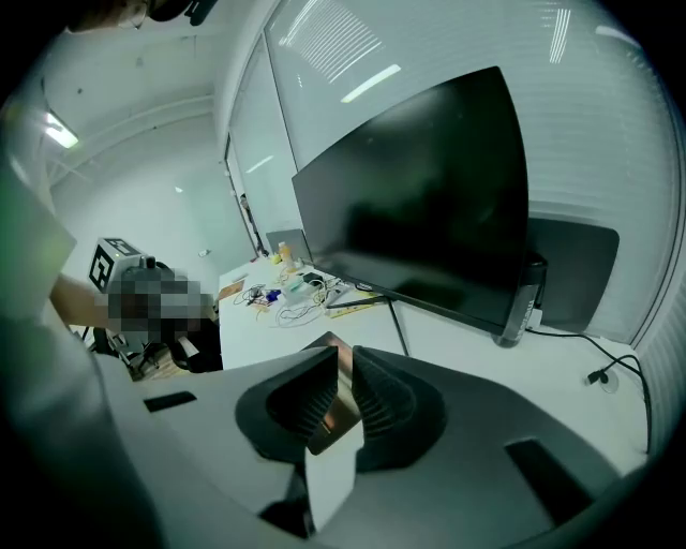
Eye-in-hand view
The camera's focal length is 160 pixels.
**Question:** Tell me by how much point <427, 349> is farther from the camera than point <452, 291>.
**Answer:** around 3.5 inches

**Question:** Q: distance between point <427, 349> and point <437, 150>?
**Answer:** around 14.7 inches

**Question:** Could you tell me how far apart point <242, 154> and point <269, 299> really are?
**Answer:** around 61.4 inches

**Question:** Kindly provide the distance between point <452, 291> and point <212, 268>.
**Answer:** around 122.7 inches

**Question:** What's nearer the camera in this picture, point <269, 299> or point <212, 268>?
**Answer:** point <269, 299>

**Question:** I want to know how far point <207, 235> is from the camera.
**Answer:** around 84.6 inches

